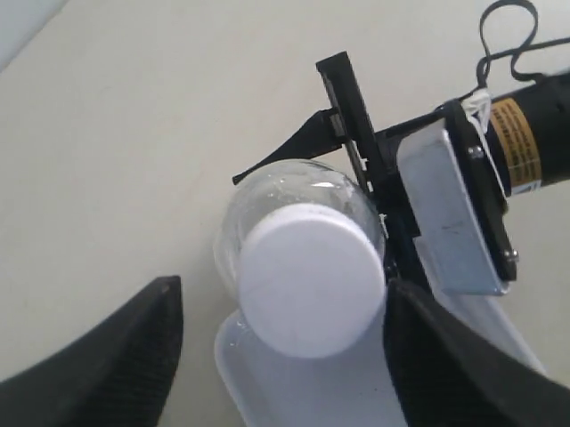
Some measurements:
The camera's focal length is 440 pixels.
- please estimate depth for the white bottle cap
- 9.8 centimeters
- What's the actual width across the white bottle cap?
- 3.3 centimeters
